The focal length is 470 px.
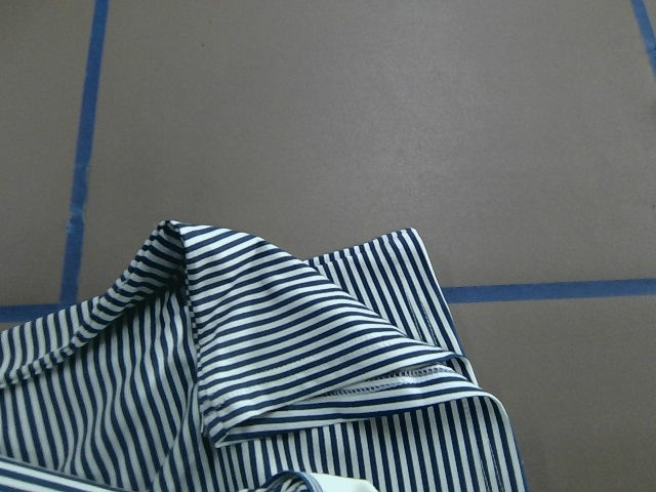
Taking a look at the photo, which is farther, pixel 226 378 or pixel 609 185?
pixel 609 185

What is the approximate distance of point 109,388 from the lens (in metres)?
0.247

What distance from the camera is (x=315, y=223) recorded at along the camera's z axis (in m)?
0.290

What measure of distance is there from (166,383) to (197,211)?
0.337 ft

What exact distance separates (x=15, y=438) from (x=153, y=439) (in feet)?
0.227

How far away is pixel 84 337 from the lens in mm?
253

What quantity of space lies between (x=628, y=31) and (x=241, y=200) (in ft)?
1.023

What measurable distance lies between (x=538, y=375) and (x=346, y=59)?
237 mm

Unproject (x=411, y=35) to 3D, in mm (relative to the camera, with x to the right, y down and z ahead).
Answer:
(59, -150, 341)

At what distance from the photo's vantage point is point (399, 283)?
0.271 metres

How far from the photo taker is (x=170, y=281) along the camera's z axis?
0.855 feet

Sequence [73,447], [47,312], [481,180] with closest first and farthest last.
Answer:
[73,447] < [47,312] < [481,180]

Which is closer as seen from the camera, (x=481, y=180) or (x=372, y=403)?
(x=372, y=403)

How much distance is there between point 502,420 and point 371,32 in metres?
0.268

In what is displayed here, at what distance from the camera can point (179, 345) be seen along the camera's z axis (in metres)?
0.251

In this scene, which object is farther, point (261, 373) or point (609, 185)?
point (609, 185)

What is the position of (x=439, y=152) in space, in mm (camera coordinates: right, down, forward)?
(72, -60, 310)

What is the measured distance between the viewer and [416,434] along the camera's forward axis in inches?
9.65

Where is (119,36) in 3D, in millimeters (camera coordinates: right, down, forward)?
(-147, -146, 331)

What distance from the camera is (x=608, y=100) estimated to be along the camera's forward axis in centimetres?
32.9

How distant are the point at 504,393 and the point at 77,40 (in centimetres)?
35.9

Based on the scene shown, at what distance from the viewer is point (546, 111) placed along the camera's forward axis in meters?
0.324

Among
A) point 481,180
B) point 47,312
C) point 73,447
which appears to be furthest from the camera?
point 481,180
